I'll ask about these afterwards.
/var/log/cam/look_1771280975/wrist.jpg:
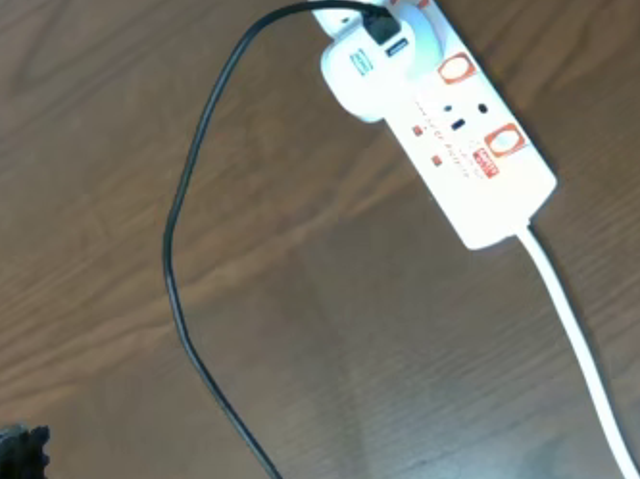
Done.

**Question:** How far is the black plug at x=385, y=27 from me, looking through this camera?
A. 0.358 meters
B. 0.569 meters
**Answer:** A.

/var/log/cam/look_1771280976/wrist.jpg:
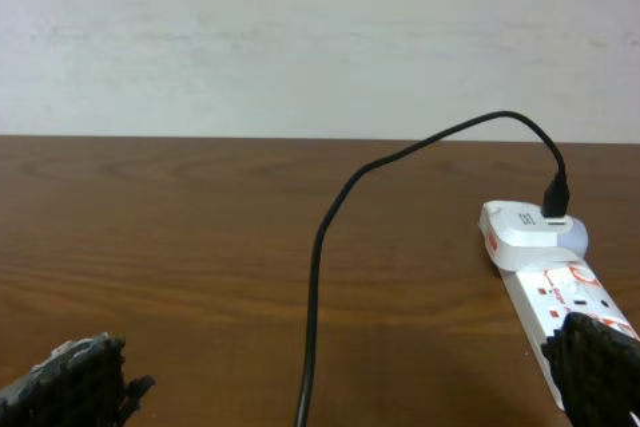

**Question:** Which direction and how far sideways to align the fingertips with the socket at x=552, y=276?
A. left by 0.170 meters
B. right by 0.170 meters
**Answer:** B.

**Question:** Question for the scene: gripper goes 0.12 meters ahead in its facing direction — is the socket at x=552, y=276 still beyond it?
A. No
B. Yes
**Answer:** B.

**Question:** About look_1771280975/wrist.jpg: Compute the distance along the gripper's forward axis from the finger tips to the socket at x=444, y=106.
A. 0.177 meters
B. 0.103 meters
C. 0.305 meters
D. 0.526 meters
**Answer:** C.

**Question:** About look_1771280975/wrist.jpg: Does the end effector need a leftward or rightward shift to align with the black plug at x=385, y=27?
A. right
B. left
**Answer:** A.

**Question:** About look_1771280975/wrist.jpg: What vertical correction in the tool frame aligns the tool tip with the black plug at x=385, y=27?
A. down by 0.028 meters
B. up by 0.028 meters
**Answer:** B.

